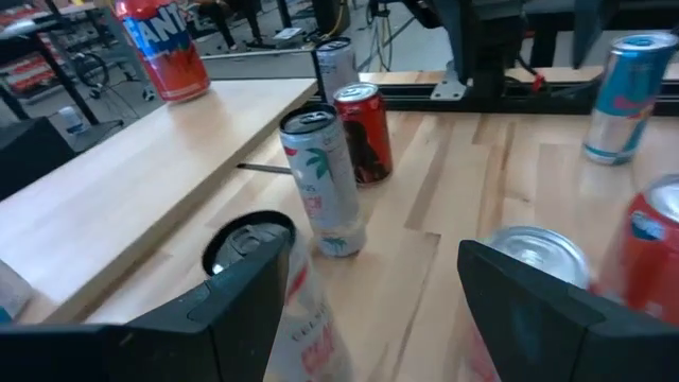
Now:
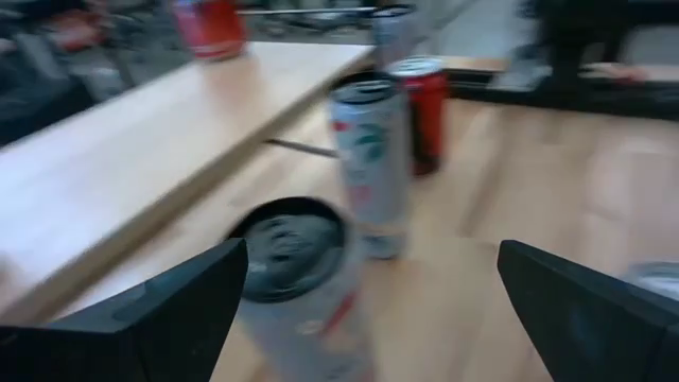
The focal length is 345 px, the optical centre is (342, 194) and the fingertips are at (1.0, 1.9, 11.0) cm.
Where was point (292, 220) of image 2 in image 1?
[256, 229]
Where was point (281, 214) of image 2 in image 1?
[248, 226]
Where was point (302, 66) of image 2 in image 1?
[260, 99]
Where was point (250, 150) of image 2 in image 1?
[225, 175]
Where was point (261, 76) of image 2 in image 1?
[225, 112]
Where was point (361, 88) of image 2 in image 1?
[303, 120]
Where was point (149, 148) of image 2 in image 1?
[136, 187]
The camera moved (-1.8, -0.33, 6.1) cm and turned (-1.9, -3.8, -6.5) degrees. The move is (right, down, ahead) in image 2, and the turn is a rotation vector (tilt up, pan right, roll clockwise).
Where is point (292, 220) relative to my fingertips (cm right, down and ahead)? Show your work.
Same point in image 1: (256, 229)
Lens distortion: small
Without the rotation = (256, 229) rotated by (1.9, 3.8, 6.5) degrees = (277, 209)
Shift in x = 277 - 292 = -15 px
Pixels from centre = 277 - 342 = -65 px
Depth = (focal length × move right - pixels from centre × move ahead) / shift = (345 × (-1.8) - (-65) × 6.1) / (-15) = (-621 - (-396.5)) / (-15) = -224.5 / (-15) = 15.0 cm
Right of the camera = (x - centre x) × depth / focal length = (292 - 342) × 15.0 / 345 = -2.2 cm
Down from the camera = (y - centre y) × depth / focal length = (220 - 194) × 15.0 / 345 = 1.1 cm
Offset = (right, down, depth) - fingertips = (-2.2, 1.1, 15.0) - (1.0, 1.9, 11.0) = (-3.2, -0.8, 4.0) cm
Would the fingertips close on that exact spot? no
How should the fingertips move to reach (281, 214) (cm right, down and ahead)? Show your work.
Same point in image 1: (248, 226)
Lens distortion: small, but there's too little parallax to triangulate reliably
Depth by eye ≈ 14.9 cm
Right of the camera = (x - centre x) × depth / focal length = (281 - 342) × 14.9 / 345 = -2.6 cm
Down from the camera = (y - centre y) × depth / focal length = (214 - 194) × 14.9 / 345 = 0.9 cm
Offset = (right, down, depth) - fingertips = (-2.6, 0.9, 14.9) - (1.0, 1.9, 11.0) = (-3.6, -1.0, 3.9) cm
Would the fingertips close on that exact spot? no
